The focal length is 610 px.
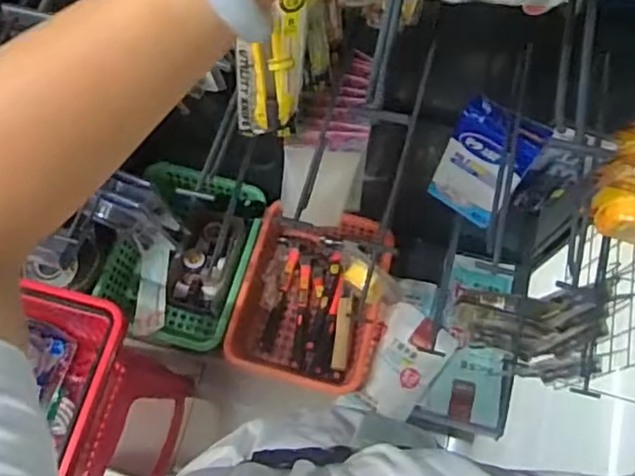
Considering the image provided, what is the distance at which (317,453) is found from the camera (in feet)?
1.662

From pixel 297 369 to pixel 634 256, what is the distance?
0.660 m

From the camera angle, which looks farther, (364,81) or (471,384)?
(471,384)

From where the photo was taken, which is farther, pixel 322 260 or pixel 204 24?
pixel 322 260

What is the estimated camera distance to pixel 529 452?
125.2 cm

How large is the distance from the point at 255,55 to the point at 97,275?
2.785 ft

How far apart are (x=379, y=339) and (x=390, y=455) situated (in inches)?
35.72

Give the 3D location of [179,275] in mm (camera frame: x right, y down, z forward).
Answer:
(-297, 80, 1317)

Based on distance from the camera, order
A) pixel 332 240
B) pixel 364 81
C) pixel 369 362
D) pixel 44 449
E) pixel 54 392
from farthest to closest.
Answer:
pixel 332 240 → pixel 369 362 → pixel 54 392 → pixel 364 81 → pixel 44 449

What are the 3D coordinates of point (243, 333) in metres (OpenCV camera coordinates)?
(-0.155, 0.198, 1.269)

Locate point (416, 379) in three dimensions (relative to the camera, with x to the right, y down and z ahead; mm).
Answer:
(203, 289, 1244)

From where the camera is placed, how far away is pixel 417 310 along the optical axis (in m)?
1.289

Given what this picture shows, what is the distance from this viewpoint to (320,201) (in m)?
0.785

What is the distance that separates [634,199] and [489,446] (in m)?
0.777

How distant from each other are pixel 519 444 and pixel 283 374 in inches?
20.18

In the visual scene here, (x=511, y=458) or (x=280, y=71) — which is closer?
(x=280, y=71)

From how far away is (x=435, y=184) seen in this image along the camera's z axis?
2.849ft

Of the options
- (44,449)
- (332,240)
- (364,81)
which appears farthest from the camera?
(332,240)

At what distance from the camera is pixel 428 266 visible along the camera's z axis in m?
1.295

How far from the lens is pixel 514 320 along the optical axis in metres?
0.890

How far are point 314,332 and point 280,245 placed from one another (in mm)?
214

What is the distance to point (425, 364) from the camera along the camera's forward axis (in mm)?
1257

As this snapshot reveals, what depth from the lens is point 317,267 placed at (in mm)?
1358
